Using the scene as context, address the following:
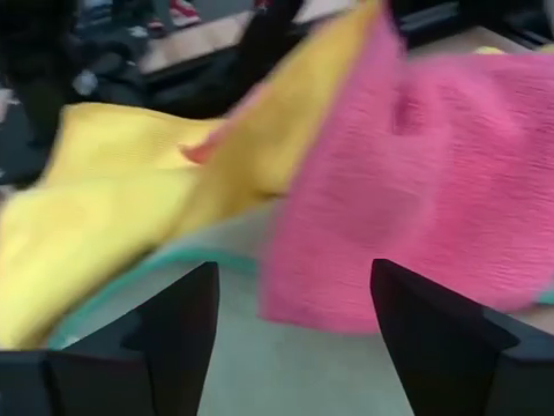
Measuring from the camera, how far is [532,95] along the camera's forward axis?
0.607 feet

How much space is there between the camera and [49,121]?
267mm

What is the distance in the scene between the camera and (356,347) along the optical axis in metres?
0.16

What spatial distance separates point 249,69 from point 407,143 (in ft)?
0.56

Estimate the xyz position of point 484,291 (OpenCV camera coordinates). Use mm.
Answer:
(85, 35, 157)

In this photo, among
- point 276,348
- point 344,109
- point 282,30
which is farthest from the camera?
point 282,30

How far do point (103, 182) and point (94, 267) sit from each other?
0.06 meters

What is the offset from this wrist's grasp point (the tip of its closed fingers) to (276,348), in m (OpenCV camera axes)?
(-0.005, 0.041, 0.053)

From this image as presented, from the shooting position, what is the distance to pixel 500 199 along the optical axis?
6.74 inches

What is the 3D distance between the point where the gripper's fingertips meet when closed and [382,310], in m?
0.03

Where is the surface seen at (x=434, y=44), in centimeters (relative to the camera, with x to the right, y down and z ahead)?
(13.5, -14.0, 32.7)

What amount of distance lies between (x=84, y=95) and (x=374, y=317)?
252 millimetres

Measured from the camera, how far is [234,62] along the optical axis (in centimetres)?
27.8

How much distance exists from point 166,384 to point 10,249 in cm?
17.7

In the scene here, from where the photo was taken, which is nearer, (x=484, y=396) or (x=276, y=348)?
(x=484, y=396)

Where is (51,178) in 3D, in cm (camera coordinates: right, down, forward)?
(-15.7, -2.1, 25.1)

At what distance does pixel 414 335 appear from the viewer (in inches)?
3.24

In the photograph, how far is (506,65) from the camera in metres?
0.20

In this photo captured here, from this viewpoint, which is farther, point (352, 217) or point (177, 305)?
point (352, 217)

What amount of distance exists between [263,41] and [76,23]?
13.3 centimetres

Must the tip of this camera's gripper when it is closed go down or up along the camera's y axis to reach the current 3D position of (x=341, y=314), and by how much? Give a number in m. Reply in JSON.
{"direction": "down", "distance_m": 0.021}

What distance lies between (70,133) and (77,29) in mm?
76

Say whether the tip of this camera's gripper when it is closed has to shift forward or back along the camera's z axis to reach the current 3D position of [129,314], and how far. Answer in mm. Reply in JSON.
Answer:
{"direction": "back", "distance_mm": 40}

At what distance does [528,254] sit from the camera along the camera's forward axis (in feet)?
0.53

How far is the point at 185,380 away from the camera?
7.4 cm

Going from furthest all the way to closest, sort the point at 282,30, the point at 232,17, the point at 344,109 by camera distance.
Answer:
the point at 232,17
the point at 282,30
the point at 344,109
